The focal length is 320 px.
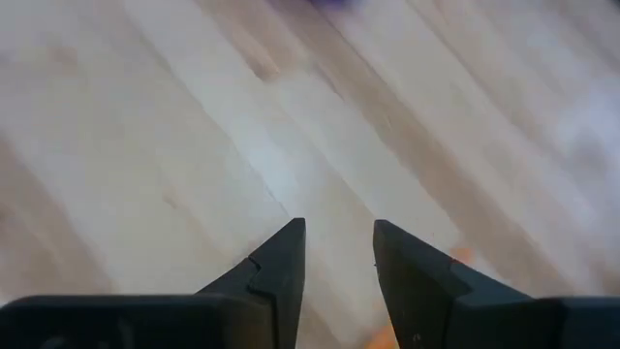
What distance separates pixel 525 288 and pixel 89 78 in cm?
31.8

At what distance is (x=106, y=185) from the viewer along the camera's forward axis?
17.4 cm

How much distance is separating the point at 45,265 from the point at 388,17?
28.7cm

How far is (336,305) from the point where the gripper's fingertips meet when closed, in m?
0.097

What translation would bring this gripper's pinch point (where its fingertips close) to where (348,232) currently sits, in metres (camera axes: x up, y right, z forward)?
(-0.017, 0.013, 0.091)

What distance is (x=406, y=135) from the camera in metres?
0.232

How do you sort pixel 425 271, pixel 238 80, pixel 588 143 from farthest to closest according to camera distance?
pixel 588 143, pixel 238 80, pixel 425 271

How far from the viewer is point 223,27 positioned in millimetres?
221

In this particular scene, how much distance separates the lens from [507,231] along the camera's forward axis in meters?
0.230

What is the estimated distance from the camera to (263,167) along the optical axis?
0.199 metres

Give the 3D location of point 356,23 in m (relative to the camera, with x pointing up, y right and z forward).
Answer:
(0.122, 0.036, 0.252)

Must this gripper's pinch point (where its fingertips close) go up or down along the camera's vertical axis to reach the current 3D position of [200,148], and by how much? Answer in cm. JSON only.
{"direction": "up", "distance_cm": 3.5}

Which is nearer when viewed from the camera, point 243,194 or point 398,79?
point 243,194

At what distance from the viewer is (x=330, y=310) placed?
0.185 m

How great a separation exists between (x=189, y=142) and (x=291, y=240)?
0.132 m

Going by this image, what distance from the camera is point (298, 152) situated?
207mm

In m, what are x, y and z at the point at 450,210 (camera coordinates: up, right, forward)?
(-0.024, 0.100, 0.223)

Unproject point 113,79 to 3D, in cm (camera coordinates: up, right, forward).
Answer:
(6.0, -12.1, 19.2)

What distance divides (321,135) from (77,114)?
14.7 centimetres

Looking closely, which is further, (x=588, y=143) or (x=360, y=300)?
(x=588, y=143)

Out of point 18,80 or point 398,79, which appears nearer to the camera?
point 18,80

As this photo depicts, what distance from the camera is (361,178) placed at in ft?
0.699

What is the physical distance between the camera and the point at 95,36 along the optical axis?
197 mm

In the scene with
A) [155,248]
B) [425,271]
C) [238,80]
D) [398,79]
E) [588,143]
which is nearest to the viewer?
[425,271]

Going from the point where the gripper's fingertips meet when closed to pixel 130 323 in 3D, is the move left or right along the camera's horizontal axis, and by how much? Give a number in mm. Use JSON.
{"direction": "left", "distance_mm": 31}

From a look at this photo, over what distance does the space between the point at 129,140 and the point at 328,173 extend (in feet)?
0.402

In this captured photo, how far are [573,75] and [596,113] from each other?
0.139ft
